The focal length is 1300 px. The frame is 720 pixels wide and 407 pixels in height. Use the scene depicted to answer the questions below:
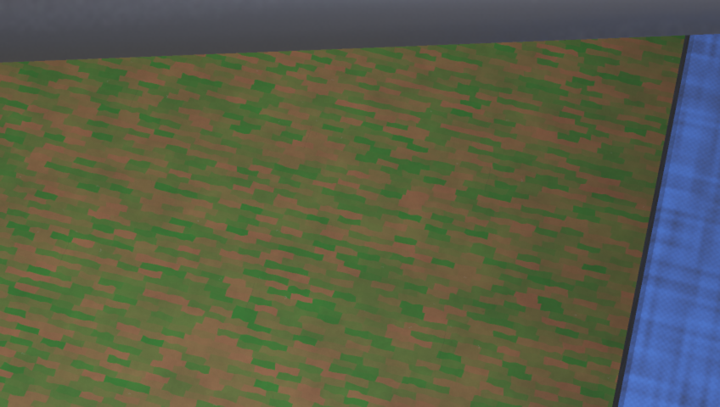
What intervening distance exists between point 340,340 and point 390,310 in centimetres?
7.3

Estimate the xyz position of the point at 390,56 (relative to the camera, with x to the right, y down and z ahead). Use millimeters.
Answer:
(41, -202, 1785)

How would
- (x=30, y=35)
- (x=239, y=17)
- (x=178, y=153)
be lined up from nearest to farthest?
(x=239, y=17), (x=30, y=35), (x=178, y=153)

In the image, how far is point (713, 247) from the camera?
578 mm

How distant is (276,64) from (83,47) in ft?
4.876

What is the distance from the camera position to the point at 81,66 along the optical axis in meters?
1.777

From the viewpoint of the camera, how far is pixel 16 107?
5.721 ft

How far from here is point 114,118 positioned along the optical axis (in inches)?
68.28

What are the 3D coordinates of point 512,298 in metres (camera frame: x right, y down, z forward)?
(0.187, 0.117, 1.599)

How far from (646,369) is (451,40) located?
1.041 ft

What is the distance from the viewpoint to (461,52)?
1.788m

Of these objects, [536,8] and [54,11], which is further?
[54,11]

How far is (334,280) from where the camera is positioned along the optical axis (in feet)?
5.290

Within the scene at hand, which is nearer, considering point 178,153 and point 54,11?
point 54,11

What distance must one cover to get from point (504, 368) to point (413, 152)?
0.322m

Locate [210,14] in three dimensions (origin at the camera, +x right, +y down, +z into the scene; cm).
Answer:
(-3.2, -4.0, 27.7)

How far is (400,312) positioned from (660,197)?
101.1 cm

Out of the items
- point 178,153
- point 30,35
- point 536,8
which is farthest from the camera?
point 178,153

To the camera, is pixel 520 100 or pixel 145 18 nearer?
pixel 145 18

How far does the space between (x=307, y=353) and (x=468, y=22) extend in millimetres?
1326

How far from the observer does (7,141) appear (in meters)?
1.717

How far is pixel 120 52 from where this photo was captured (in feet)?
0.985

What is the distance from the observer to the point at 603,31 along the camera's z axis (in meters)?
0.252
